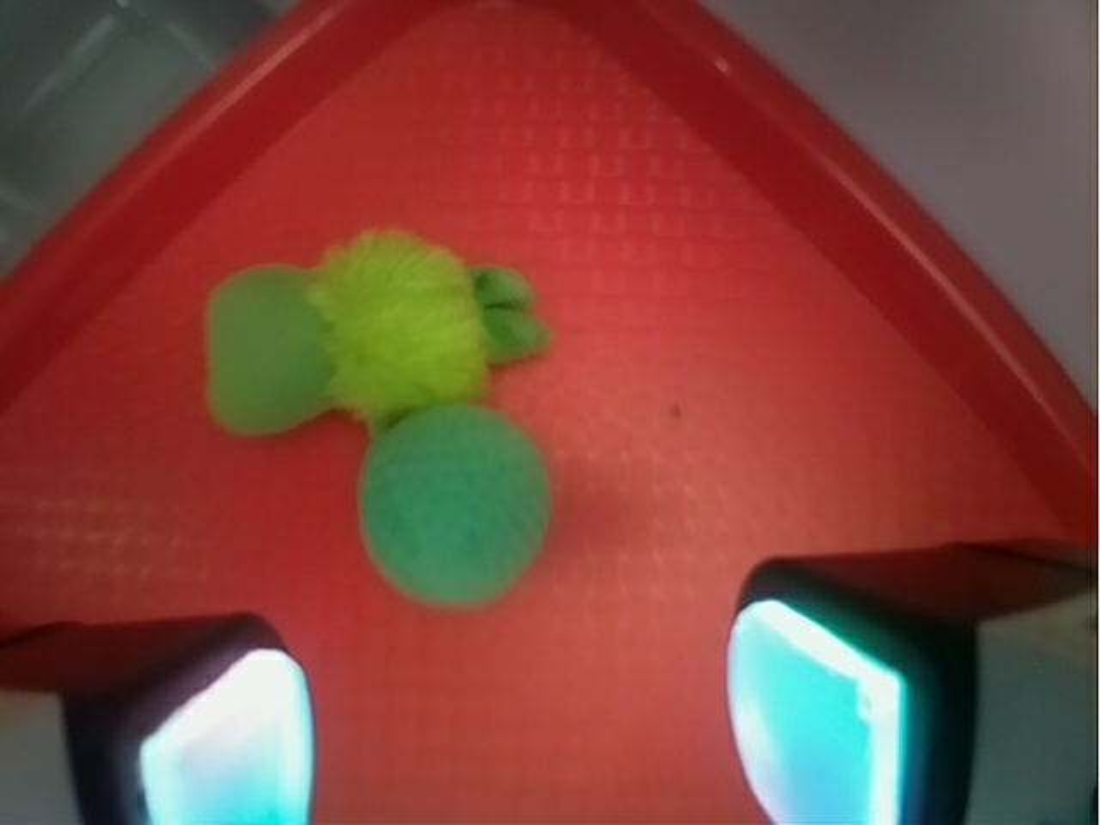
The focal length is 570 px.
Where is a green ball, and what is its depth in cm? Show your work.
Pixel: (452, 482)
Opposite edges: (454, 406), (454, 605)
Apparent size = 605 - 406 = 199 px
Real size ≈ 3.8 cm
Depth = focal length × real size / apparent size = 570 × 3.8 / 199 = 10.9 cm
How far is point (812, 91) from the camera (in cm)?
13.7
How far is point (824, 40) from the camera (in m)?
0.137
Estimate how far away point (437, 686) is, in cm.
13.7
